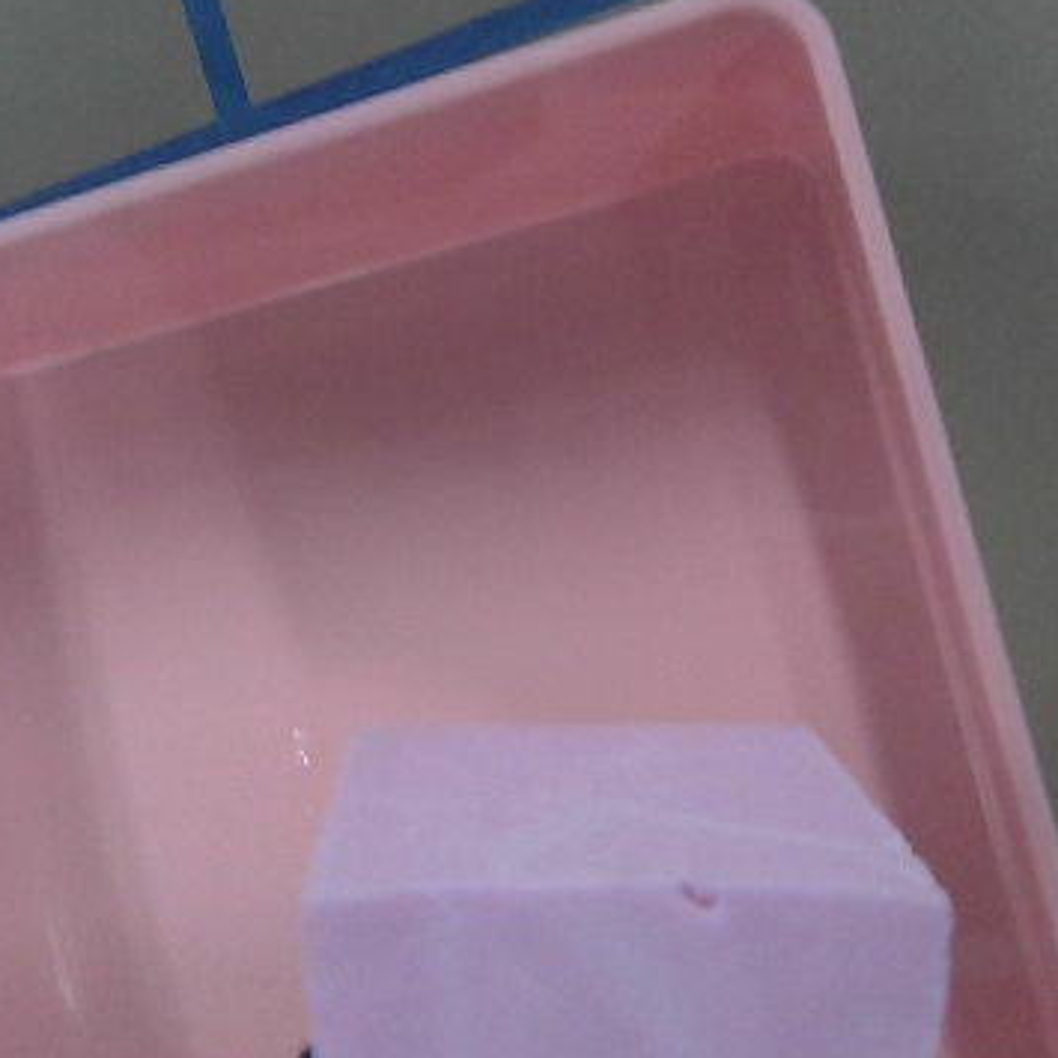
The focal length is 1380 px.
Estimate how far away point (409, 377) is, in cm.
33.3
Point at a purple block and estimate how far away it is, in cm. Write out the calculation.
Position in the image: (546, 904)
Endpoints: (305, 906), (949, 906)
Apparent span = 949 - 305 = 644 px
Actual span ≈ 5.8 cm
Depth = focal length × actual span / apparent span = 1380 × 5.8 / 644 = 12.4 cm
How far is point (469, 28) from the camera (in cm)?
33.2
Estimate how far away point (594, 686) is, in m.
0.319
